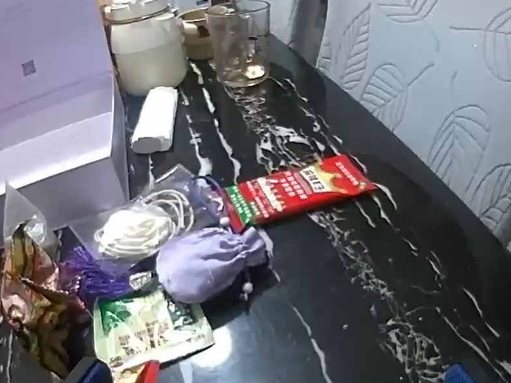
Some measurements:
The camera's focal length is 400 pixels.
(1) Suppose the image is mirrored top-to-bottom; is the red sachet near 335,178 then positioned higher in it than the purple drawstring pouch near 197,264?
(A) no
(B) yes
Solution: (A)
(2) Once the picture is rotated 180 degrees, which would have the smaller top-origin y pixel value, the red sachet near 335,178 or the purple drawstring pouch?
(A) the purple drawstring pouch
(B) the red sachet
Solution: (A)
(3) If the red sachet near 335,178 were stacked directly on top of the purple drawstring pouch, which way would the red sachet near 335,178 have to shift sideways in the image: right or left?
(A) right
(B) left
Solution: (B)
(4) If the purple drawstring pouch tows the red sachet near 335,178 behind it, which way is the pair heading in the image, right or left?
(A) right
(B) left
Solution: (B)
